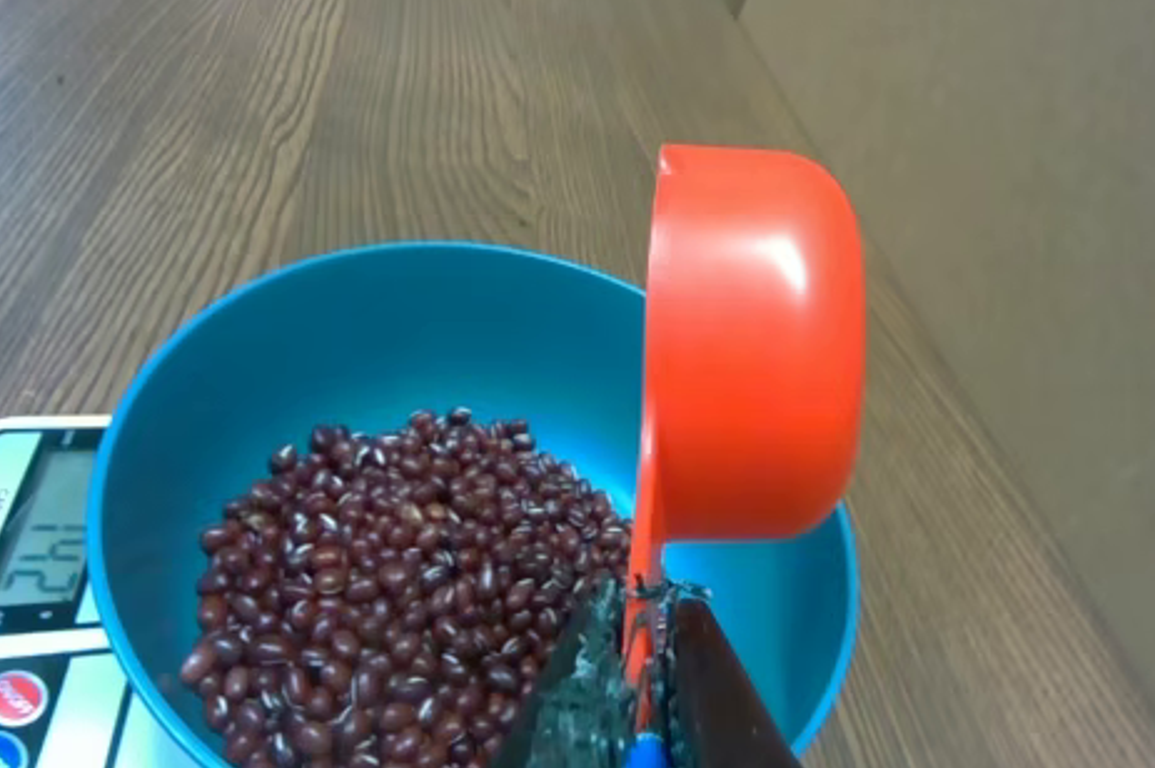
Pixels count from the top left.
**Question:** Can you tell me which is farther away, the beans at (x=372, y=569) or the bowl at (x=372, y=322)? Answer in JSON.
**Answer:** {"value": "bowl"}

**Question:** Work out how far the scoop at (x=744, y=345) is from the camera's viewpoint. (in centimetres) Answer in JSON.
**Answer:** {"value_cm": 10.1}

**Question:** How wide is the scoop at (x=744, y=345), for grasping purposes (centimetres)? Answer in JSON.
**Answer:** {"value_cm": 2.9}

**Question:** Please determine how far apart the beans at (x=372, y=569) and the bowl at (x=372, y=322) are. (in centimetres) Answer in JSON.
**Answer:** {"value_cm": 7.1}

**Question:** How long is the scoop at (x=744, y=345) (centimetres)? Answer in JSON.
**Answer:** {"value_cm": 5.4}

